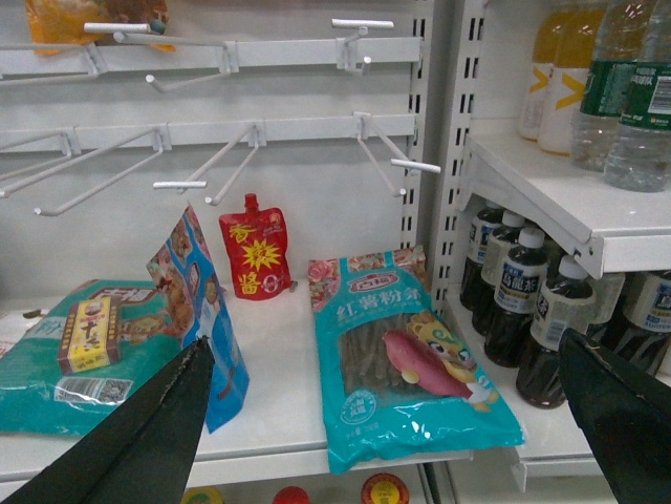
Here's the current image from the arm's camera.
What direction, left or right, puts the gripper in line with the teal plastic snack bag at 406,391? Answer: right
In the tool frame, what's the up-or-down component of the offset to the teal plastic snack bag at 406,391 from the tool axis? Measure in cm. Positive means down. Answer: 28.6
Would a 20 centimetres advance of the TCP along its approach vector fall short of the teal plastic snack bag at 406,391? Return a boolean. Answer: true
